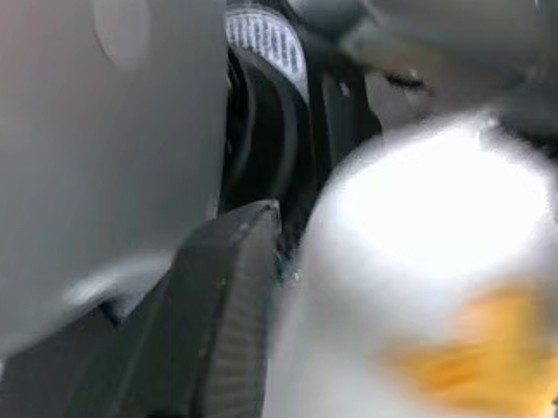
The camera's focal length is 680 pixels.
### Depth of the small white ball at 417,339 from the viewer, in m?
0.094

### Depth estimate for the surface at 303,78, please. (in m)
0.321

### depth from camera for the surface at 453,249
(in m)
0.093

